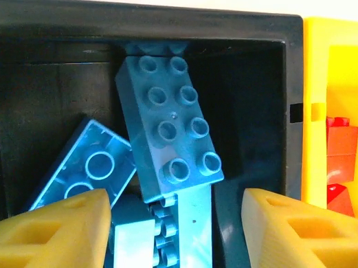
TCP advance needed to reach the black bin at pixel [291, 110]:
16 mm.
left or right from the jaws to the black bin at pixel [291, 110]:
Right.
